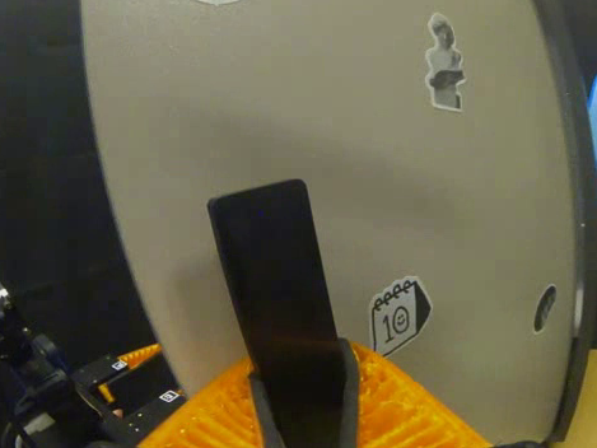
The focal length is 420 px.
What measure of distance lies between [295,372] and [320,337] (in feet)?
0.047

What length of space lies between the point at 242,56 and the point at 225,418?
13.1 cm

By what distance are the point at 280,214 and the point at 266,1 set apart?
100mm

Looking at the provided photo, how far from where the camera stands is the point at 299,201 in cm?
10.6

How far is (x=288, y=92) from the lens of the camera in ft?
0.472

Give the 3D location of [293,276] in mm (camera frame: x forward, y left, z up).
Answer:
(109, 1, -16)

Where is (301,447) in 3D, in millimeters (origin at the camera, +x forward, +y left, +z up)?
(118, 0, -85)

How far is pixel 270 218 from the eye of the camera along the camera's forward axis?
10.4 cm

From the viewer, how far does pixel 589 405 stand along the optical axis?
0.518m

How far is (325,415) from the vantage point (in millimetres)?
123

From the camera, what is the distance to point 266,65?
0.455 ft

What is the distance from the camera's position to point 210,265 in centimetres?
12.9

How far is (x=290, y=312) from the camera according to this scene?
11.1cm

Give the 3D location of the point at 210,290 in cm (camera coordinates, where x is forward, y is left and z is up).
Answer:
(13.0, 2.9, -2.5)

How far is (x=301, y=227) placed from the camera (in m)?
0.107

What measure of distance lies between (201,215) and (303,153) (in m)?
0.046

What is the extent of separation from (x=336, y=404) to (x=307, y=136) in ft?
0.356
